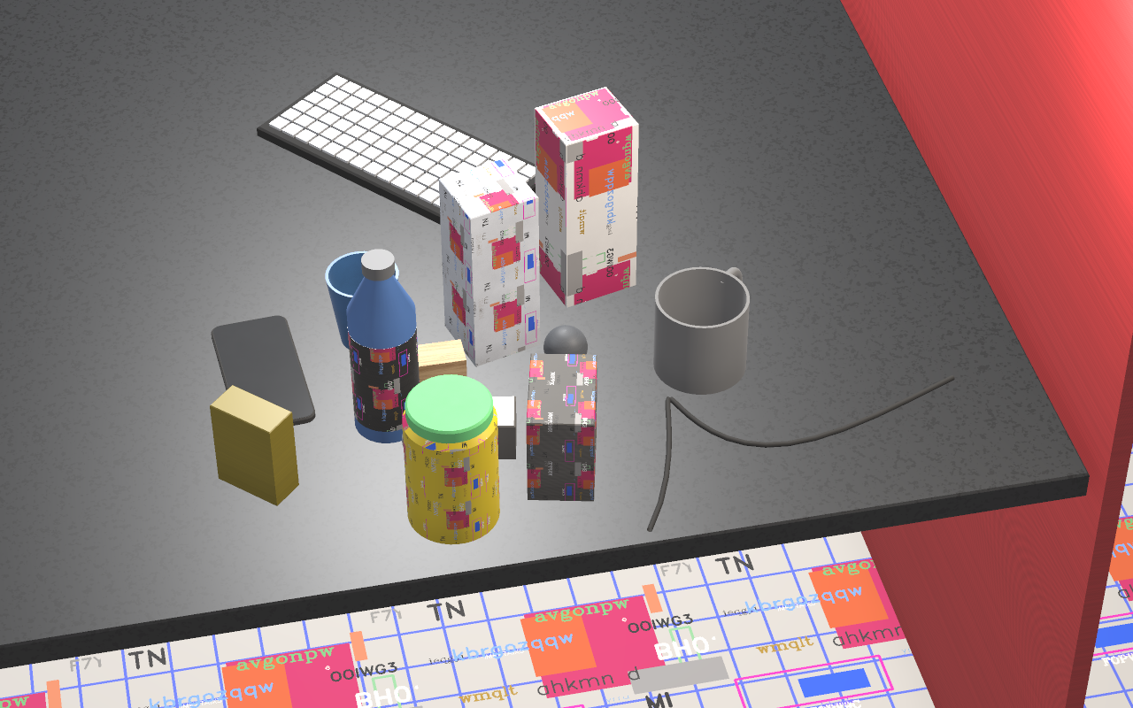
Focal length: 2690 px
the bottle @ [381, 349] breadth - 0.06 meters
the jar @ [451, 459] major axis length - 0.16 meters
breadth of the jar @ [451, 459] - 0.08 meters
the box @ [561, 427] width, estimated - 0.06 meters
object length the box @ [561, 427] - 0.13 meters
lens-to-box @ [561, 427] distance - 2.41 meters
